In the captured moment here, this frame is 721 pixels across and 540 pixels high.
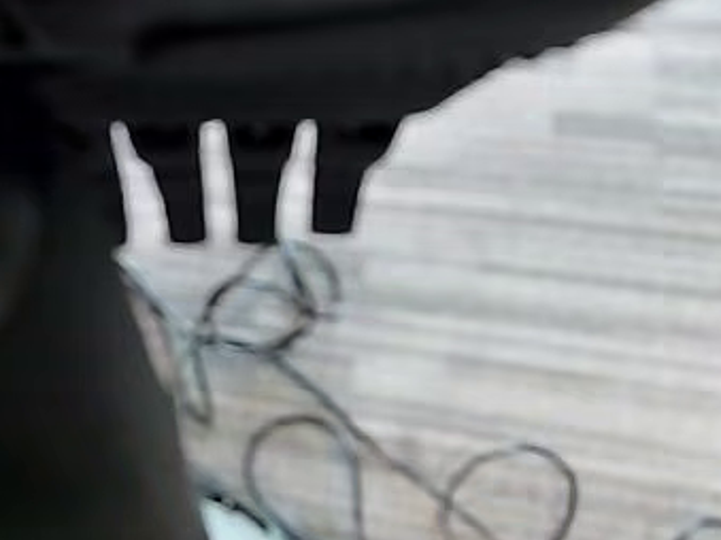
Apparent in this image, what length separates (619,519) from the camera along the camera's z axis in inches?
21.37

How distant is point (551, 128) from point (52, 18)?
645 mm

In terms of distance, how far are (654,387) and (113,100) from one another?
1.919 ft

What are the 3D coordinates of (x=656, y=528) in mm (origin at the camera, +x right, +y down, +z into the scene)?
(220, 195, 542)

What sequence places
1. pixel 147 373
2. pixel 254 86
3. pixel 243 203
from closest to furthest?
1. pixel 254 86
2. pixel 147 373
3. pixel 243 203

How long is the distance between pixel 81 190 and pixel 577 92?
26.01 inches

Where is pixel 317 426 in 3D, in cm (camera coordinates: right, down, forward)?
(-3.8, 13.4, 56.1)

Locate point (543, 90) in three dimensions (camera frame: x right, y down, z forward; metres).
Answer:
(0.177, -0.180, 0.664)

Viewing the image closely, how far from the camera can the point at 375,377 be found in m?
0.574

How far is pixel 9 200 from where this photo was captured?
0.210ft

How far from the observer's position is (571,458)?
557 mm

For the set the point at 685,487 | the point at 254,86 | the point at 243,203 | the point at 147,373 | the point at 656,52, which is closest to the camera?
the point at 254,86

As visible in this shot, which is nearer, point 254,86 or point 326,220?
point 254,86

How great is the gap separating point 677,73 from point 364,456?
1.547 feet

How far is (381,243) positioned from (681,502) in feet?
1.011

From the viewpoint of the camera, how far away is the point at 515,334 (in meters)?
0.587

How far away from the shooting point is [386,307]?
59.4 cm

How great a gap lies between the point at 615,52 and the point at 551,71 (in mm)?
64

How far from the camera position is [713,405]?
0.571m

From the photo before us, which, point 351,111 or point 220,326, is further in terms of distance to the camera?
point 220,326

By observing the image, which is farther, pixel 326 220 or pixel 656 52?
pixel 656 52

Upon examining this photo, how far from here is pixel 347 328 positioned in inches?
23.14

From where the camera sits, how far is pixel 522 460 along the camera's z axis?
55.5 centimetres
